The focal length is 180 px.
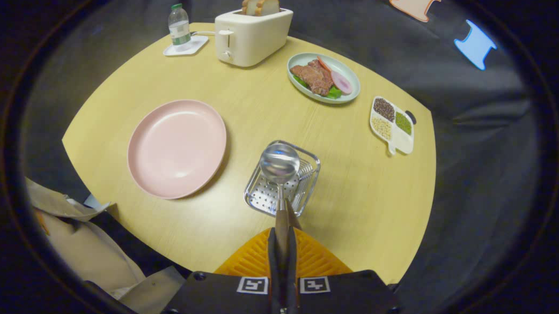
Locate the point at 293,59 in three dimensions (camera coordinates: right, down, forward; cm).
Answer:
(3.7, -31.4, 41.9)

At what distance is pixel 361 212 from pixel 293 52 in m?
0.565

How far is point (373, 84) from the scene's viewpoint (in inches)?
19.03

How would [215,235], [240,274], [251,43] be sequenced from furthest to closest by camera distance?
[251,43], [215,235], [240,274]

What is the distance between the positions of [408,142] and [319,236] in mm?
384

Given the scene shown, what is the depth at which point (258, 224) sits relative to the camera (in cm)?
29.2

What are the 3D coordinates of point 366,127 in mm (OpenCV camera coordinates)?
(224, -90, 409)

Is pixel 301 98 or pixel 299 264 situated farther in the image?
pixel 301 98

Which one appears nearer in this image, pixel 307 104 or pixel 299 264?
pixel 299 264

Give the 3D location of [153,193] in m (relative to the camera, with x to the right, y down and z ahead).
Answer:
(-0.228, 0.072, 0.250)

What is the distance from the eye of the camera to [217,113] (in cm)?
31.9

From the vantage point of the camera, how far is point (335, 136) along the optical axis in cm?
38.4

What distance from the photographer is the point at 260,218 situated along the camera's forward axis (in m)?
0.297

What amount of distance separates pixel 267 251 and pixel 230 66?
0.492m

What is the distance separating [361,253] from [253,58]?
0.591 m

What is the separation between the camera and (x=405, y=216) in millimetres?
347

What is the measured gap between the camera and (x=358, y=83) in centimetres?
42.0

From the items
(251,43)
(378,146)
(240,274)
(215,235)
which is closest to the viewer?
(240,274)

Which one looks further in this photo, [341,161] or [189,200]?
[341,161]

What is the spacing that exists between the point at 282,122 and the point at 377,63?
55.5 centimetres

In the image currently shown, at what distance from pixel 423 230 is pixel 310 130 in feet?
1.572

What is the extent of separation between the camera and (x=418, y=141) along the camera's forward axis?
1.417ft

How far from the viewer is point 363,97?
446mm
